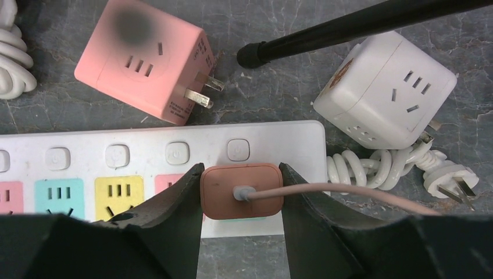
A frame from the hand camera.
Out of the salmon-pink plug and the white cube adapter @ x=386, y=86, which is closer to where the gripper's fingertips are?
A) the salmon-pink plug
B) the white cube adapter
A

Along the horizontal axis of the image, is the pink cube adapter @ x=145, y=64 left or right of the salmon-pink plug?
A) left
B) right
A

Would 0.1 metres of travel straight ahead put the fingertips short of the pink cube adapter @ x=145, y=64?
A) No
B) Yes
A

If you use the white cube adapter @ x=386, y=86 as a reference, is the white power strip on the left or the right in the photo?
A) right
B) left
B

